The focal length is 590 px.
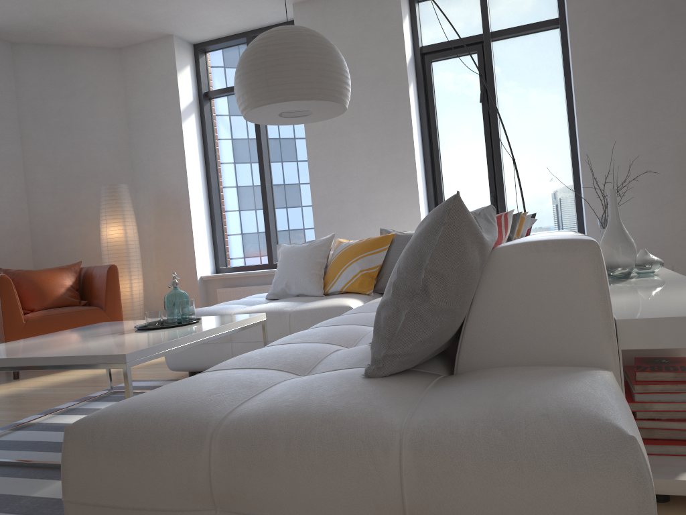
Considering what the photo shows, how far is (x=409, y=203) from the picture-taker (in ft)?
16.8

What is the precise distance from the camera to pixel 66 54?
5.87 metres

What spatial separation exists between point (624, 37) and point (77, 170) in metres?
5.03

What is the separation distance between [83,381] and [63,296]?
1.09 meters

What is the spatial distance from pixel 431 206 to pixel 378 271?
1.58 meters

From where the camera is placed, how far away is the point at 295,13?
213 inches

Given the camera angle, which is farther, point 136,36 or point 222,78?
point 222,78

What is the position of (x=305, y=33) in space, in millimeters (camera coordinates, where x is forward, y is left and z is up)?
(2856, 179, 1074)

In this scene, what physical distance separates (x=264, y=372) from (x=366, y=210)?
369cm

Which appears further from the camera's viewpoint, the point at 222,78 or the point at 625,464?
the point at 222,78

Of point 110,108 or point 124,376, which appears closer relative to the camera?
point 124,376

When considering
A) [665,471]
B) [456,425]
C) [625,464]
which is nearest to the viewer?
[625,464]

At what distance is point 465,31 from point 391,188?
1594 millimetres

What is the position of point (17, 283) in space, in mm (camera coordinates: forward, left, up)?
(4853, 2662, -216)

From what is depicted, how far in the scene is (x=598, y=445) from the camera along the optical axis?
3.23 feet

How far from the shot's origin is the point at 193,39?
606 centimetres

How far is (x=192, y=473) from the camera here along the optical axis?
125 cm

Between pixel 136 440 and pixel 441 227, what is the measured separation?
2.71ft

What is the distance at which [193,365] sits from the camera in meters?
3.79

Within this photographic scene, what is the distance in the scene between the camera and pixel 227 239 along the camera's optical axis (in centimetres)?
630

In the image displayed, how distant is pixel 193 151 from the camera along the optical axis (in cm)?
602

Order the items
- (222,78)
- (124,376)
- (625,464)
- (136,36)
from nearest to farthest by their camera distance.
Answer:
(625,464)
(124,376)
(136,36)
(222,78)

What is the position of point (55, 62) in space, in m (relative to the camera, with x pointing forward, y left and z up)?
(5.83, 2.82, 1.91)
